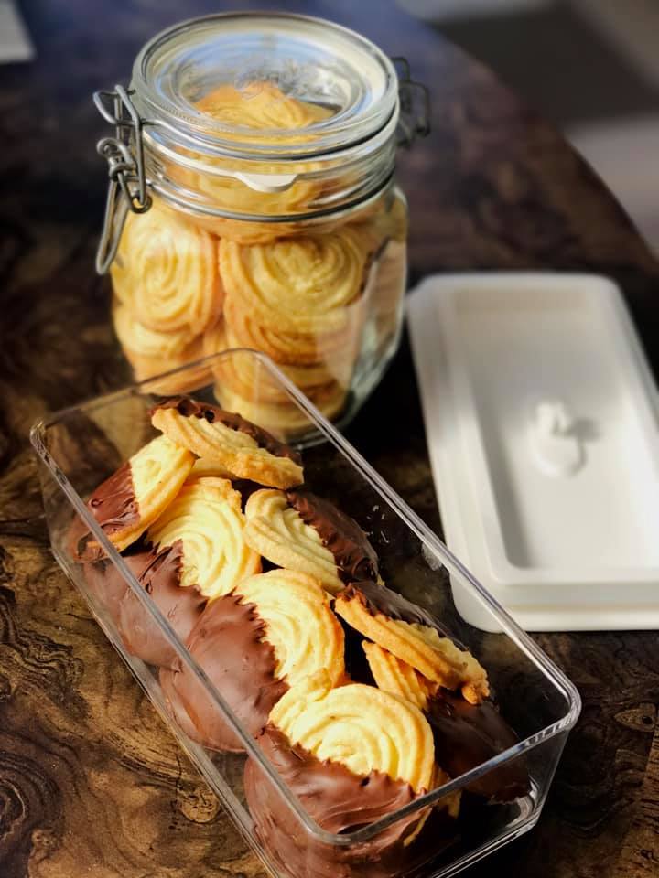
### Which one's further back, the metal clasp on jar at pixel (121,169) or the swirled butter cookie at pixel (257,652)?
the metal clasp on jar

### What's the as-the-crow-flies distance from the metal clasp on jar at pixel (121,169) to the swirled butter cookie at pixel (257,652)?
20.4 centimeters

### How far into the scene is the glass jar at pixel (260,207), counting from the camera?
68.0 centimeters

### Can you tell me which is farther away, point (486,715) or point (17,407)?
point (17,407)

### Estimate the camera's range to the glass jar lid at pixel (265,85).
71.6 centimeters

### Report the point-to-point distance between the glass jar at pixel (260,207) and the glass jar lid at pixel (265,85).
6.4 centimeters

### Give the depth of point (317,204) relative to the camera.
68.7 centimeters

